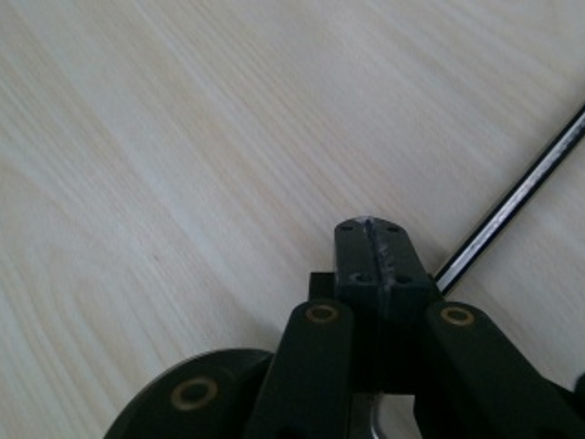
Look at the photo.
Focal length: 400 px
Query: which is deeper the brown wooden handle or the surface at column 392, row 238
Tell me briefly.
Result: I'd need a view that shows the brown wooden handle, and this one doesn't.
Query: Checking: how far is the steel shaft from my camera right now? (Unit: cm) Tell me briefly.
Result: About 10.7 centimeters from the camera.
